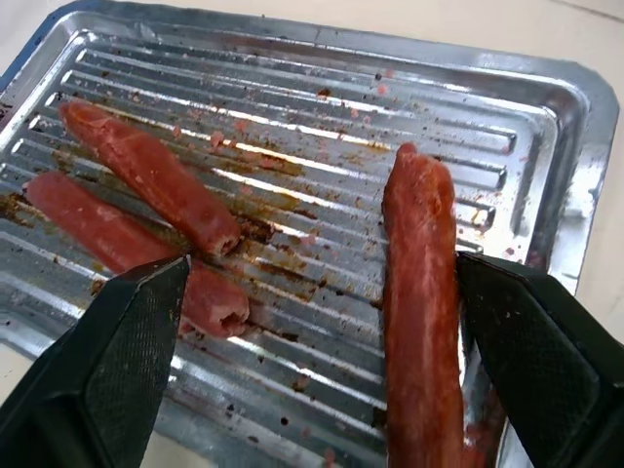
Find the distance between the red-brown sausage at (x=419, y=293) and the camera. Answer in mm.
94 mm
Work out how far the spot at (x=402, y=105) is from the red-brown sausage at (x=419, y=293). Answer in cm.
8 cm
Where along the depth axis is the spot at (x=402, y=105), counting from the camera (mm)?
139 mm
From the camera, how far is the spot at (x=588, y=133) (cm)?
11 cm
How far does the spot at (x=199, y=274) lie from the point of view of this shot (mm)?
114 mm
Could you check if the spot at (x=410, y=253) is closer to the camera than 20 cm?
yes
